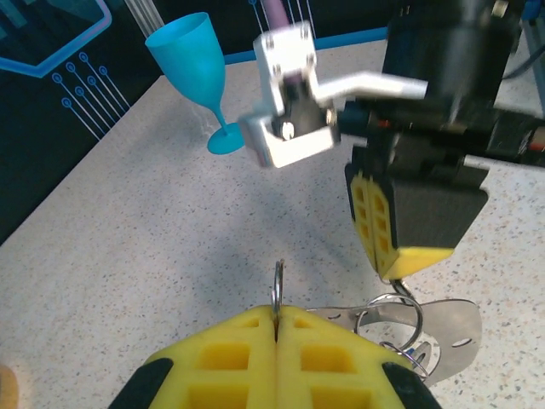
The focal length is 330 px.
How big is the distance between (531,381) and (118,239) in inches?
17.03

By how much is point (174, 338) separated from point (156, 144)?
362 mm

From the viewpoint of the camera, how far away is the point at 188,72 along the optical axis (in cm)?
39.3

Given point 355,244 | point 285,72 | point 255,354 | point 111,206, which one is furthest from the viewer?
point 111,206

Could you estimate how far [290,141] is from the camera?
0.453 ft

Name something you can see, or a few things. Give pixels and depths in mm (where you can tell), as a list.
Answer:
- thin metal ring [278,285]
- blue goblet [192,60]: 381 mm

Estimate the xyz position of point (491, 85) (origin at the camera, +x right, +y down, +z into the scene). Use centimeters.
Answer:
(9.9, -5.4, 14.9)

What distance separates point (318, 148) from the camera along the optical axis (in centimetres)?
14.3

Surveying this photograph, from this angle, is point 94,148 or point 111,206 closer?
point 111,206

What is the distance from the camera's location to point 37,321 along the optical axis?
1.249 feet

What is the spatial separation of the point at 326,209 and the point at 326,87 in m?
0.227

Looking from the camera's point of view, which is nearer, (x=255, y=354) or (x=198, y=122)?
(x=255, y=354)

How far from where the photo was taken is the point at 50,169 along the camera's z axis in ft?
1.917

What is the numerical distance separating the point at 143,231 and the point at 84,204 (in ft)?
0.522

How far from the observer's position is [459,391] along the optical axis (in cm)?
21.4

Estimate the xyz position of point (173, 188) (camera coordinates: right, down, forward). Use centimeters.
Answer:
(-13.9, -2.1, 46.6)

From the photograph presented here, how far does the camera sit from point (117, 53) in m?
0.692

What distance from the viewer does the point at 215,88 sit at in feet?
1.391
